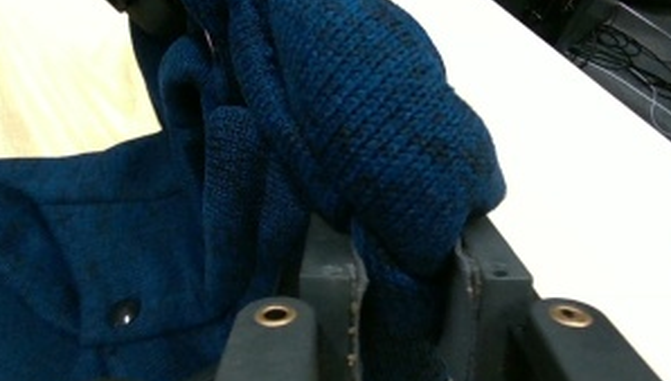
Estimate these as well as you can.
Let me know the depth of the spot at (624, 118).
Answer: Maybe 39.0 centimeters.
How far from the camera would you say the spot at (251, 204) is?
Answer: I'd say 11.7 centimeters.
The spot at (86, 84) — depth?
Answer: It's 29.5 centimeters away.
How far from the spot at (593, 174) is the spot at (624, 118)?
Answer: About 9.3 centimeters.
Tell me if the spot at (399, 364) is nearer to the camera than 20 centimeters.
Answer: Yes
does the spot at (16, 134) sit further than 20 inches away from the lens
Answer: No
